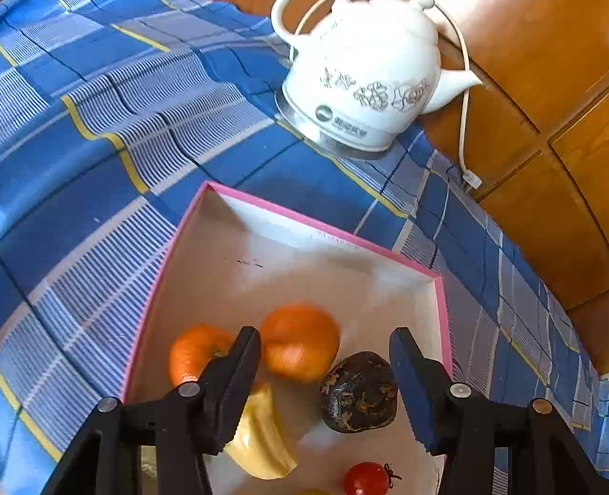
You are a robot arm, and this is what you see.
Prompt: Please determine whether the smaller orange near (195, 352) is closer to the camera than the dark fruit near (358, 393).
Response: Yes.

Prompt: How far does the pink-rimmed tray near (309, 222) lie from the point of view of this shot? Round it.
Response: Around 0.18 m.

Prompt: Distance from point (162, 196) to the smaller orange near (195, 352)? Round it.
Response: Around 0.12 m.

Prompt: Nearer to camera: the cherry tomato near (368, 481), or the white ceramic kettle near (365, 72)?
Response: The cherry tomato.

